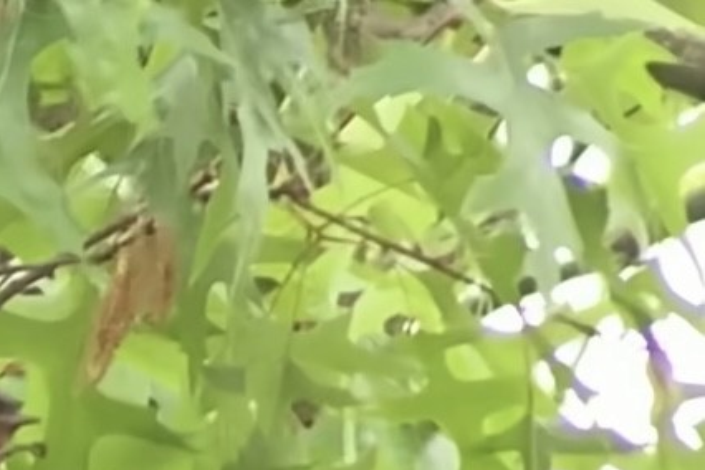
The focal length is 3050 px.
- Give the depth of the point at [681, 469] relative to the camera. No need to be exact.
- 111 centimetres.
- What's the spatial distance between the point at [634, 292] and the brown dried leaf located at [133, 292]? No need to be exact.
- 20 centimetres.
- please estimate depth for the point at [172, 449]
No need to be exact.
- 109 centimetres.
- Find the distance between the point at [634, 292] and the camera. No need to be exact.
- 109 centimetres.
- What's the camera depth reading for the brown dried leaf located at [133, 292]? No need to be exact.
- 99 centimetres.
